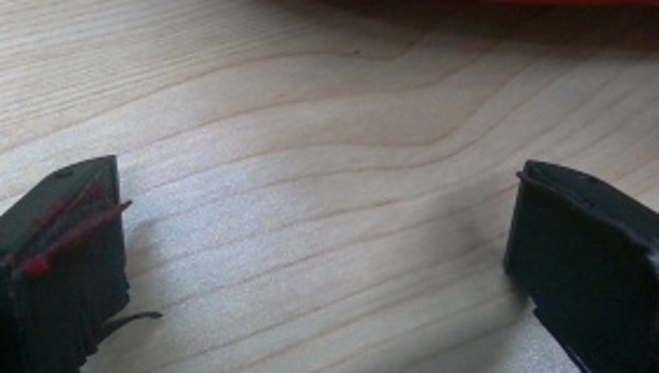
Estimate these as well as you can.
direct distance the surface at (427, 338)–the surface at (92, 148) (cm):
8.0
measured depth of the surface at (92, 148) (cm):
10.7
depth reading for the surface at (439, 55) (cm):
12.8
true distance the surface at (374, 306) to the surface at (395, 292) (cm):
0.5
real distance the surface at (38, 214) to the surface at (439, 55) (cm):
9.8
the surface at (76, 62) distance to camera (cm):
11.7
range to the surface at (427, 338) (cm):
9.8
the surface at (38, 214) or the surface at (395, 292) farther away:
surface at (395, 292)
